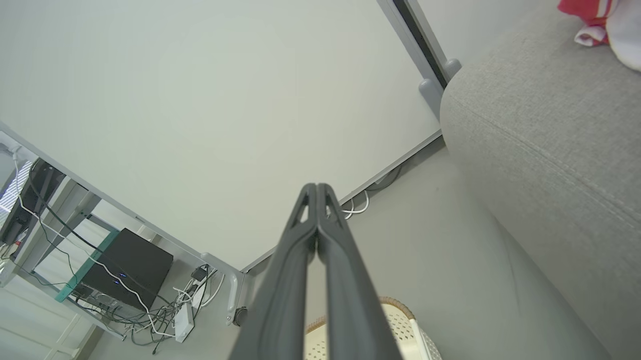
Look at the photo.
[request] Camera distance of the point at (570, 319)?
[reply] 35.8 centimetres
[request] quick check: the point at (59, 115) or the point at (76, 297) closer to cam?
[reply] The point at (59, 115)
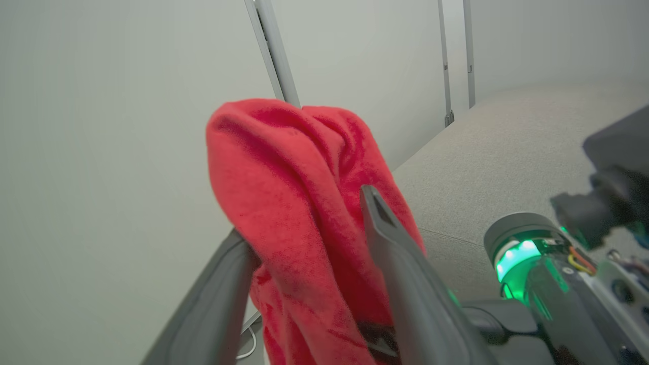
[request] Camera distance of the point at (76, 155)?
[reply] 41.6 centimetres
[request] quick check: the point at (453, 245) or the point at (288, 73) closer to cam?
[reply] The point at (453, 245)
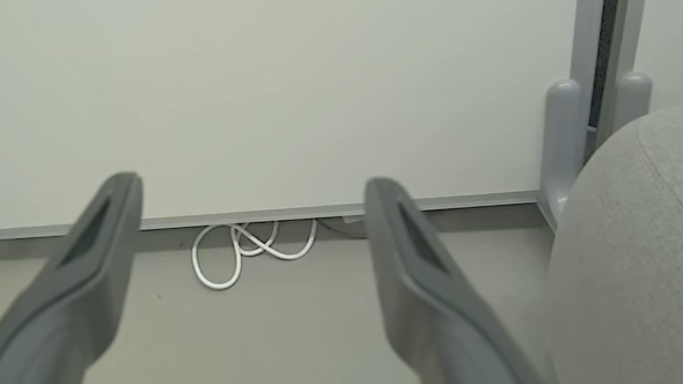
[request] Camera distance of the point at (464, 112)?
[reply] 76.3 centimetres
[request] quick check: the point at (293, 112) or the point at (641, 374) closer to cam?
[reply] The point at (641, 374)
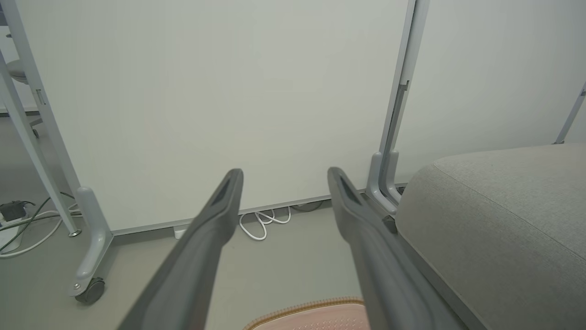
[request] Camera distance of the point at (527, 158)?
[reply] 52.4 centimetres
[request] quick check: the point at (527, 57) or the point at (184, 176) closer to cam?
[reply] The point at (184, 176)
